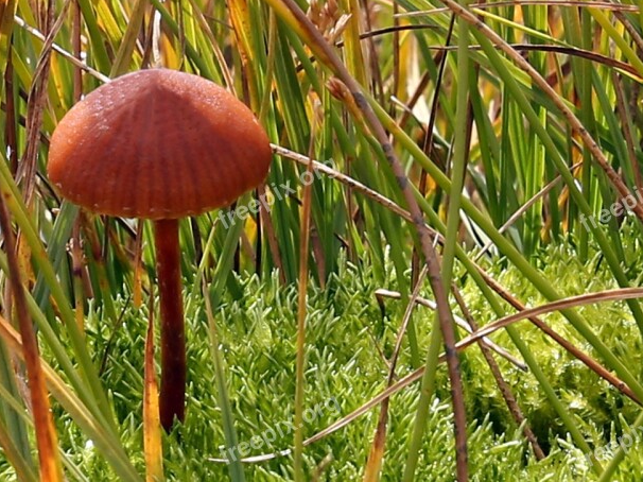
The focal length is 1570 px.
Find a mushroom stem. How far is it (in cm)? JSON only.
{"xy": [170, 323], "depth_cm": 29.7}
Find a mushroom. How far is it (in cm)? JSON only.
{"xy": [158, 174], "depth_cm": 26.8}
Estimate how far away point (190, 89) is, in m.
0.272
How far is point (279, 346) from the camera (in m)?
0.331
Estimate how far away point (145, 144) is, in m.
0.267
